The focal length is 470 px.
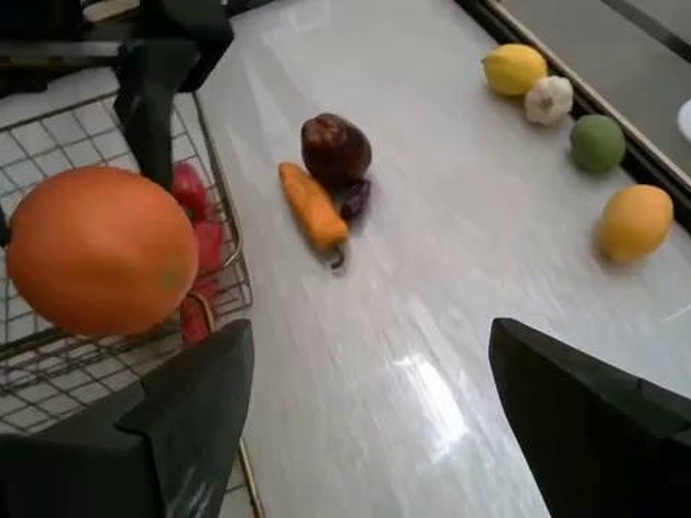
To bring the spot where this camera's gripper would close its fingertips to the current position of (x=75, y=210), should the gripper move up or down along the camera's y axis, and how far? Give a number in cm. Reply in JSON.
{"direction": "up", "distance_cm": 3.8}

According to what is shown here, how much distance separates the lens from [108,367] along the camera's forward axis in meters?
0.42

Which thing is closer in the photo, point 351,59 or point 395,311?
point 395,311

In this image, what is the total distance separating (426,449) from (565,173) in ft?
1.04

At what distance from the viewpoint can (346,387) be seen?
0.40m

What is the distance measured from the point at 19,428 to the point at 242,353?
42.7 centimetres

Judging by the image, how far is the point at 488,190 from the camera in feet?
1.60

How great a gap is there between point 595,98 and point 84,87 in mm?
640

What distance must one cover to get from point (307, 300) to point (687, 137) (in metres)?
1.71

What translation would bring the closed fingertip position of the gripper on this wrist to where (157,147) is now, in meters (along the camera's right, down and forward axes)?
(-0.097, -0.073, 0.111)

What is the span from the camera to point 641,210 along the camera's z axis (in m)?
0.41

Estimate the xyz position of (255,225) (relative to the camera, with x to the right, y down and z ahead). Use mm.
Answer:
(-95, -36, 489)

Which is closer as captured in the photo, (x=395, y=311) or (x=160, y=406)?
(x=160, y=406)

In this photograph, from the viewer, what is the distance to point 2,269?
0.48m

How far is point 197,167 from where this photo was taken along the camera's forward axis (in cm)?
53.3

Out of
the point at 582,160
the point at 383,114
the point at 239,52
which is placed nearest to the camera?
the point at 582,160

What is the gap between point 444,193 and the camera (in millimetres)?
492

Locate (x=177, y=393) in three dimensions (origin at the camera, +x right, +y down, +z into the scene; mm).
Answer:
(-25, 20, 69)

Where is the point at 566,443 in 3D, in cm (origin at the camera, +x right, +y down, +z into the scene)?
(3.7, 3.1, 7.8)

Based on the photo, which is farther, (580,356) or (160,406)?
(580,356)

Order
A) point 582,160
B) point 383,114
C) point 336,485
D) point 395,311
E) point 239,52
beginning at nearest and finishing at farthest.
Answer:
point 336,485, point 395,311, point 582,160, point 383,114, point 239,52

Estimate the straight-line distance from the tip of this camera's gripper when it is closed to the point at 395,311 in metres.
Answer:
0.32

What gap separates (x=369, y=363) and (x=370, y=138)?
0.870 feet

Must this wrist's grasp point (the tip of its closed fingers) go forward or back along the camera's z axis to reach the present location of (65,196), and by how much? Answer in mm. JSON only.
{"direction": "forward", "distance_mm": 63}

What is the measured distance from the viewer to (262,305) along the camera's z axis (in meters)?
0.44

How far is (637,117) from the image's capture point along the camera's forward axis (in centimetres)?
174.9

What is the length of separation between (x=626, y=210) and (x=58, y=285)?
0.43 metres
